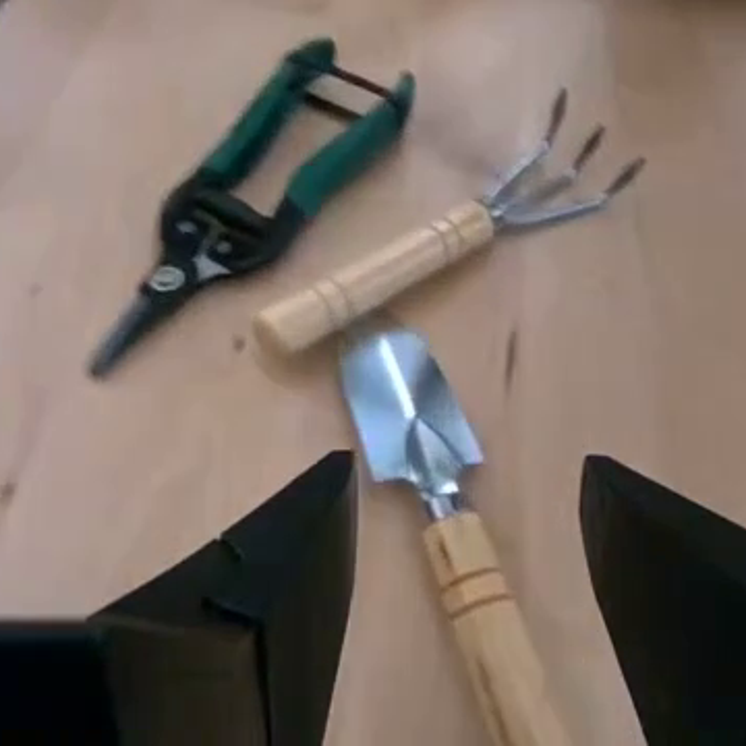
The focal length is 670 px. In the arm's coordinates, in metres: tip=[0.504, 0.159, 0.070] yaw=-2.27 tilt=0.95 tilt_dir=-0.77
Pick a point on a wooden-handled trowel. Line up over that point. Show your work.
Wooden-handled trowel: pixel (438, 488)
Where the gripper would land: (424, 609)
Offset right in the picture ≈ 0.003 m
Offset up in the picture ≈ 0.032 m
Picture right, in the arm's axes = (cos(yaw), sin(yaw)) = (cos(-2.27), sin(-2.27)) = (-0.644, -0.765)
Picture up, in the arm's axes = (-sin(yaw), cos(yaw)) = (0.765, -0.644)
Move = offset right * picture right + offset up * picture up = 0.003 * (-0.644, -0.765) + 0.032 * (0.765, -0.644) = (0.023, -0.023) m
Goal = tip + move = (0.504, 0.159) + (0.023, -0.023) = (0.527, 0.136) m
Distance to move = sqrt(0.023^2 + (-0.023)^2) = 0.033 m
Lined up before the move (within 0.02 m)? 0.033 >= 0.02, so no
